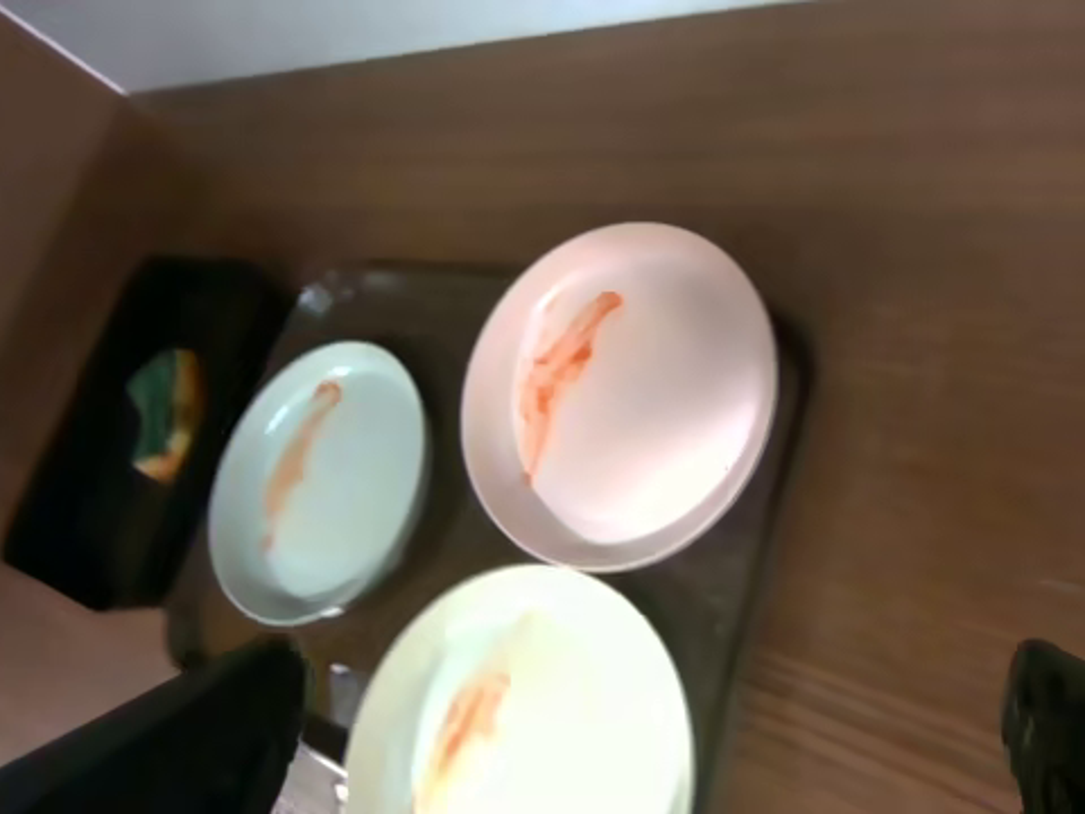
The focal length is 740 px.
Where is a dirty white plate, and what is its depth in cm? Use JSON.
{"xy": [618, 408], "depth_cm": 40.2}
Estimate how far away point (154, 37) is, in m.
0.723
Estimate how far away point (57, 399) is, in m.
0.700
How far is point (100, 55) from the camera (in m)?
0.790
